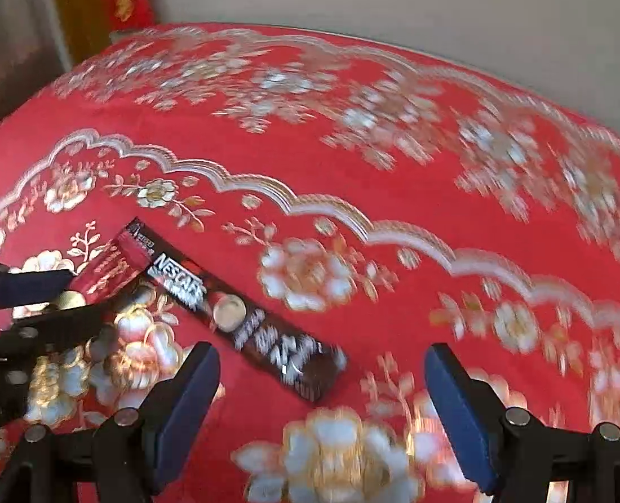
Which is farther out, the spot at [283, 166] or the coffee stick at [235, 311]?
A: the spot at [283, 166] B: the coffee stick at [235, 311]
A

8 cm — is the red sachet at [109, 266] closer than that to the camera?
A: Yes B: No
B

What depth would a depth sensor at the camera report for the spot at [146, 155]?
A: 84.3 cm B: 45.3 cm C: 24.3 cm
C

